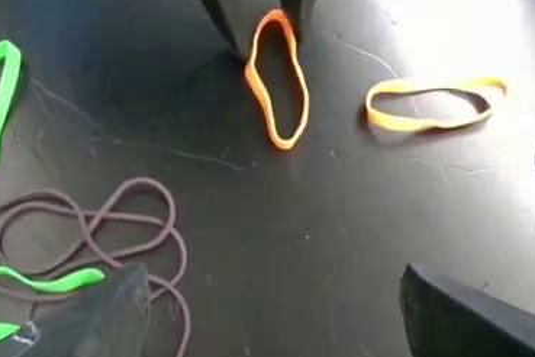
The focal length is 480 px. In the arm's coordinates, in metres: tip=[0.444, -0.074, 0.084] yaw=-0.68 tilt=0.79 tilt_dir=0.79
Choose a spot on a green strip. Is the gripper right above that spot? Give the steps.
Green strip: at (3, 51)
Going straight down, the gripper lands at: (245, 347)
Error right in the image ≈ -0.116 m
Error up in the image ≈ 0.130 m
Image right, in the arm's axes = (cos(yaw), sin(yaw)) = (cos(-0.68), sin(-0.68)) = (0.778, -0.629)
Image up, in the arm's axes = (-sin(yaw), cos(yaw)) = (0.629, 0.778)
Move = error right × image right + error up × image up = -0.116 × (0.778, -0.629) + 0.130 × (0.629, 0.778) = (-0.008, 0.174) m
New position = tip + move = (0.444, -0.074) + (-0.008, 0.174) = (0.436, 0.100) m
Distance to move = √((-0.008)² + 0.174²) = 0.174 m
Lined up (within 0.02 m)? 0.174 ≥ 0.02, so no
